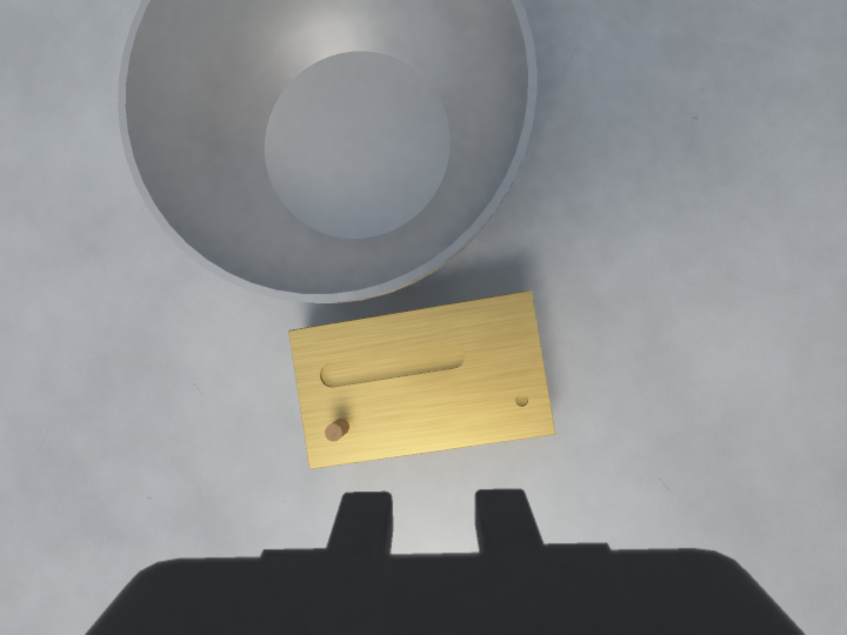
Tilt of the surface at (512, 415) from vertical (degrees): 90
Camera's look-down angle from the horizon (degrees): 84
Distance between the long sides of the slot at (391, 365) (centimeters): 1.2
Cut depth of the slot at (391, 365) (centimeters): 0.3
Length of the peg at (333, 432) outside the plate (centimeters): 1.5
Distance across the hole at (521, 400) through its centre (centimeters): 0.6
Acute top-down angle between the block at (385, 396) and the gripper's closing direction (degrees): 8
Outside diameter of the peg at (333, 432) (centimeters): 0.8
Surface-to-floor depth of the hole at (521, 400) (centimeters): 0.3
